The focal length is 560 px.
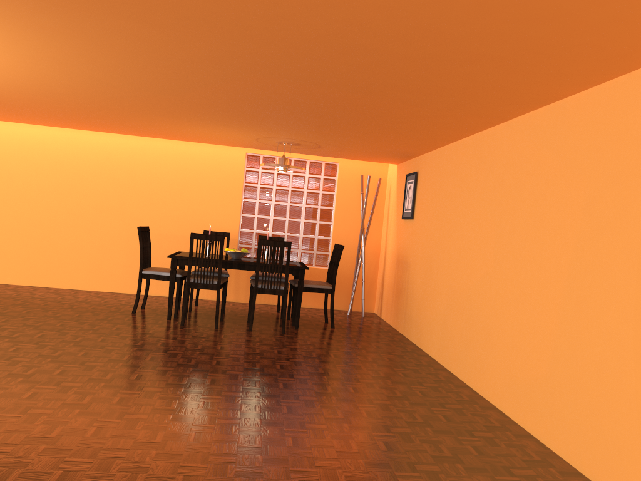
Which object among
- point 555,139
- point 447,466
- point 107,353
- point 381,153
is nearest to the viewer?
point 447,466

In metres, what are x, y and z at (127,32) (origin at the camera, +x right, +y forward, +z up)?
(-0.84, 2.42, 0.91)

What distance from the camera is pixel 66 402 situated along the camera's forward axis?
2.66 m

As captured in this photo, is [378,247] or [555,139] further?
[378,247]

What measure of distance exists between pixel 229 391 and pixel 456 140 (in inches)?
100

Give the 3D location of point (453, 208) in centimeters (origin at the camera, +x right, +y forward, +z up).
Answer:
(102, 425, 24)

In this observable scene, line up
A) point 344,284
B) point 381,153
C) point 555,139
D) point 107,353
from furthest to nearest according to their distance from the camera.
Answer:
point 344,284, point 381,153, point 107,353, point 555,139

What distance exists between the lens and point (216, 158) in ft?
20.7

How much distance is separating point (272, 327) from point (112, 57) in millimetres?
2882

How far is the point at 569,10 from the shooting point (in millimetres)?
1779

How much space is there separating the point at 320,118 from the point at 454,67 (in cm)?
156

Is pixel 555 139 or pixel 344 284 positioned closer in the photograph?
pixel 555 139

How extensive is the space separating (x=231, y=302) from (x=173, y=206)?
127cm

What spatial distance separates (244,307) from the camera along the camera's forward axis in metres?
6.07

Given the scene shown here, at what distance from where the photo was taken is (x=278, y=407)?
9.43ft

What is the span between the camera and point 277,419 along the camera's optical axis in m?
2.69

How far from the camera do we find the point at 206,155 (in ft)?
20.6

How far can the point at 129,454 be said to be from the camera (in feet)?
7.08

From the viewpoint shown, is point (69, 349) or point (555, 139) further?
point (69, 349)

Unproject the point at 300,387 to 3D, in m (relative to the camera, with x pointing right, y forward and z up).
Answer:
(-0.12, 3.25, -0.86)

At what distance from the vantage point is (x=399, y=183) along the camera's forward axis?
5.98 meters

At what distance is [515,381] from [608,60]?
67.3 inches

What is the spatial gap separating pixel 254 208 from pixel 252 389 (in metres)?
3.49
